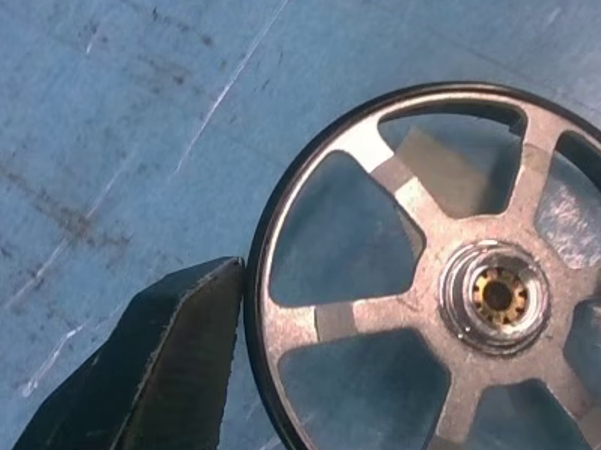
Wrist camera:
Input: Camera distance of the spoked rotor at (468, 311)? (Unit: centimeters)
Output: 10.2 centimeters
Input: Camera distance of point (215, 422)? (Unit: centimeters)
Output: 8.9 centimeters
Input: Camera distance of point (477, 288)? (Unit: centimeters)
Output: 10.2 centimeters
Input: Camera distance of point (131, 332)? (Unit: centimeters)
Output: 7.5 centimeters
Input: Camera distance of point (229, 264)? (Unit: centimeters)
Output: 9.7 centimeters
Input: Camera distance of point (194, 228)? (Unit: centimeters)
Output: 14.8 centimeters
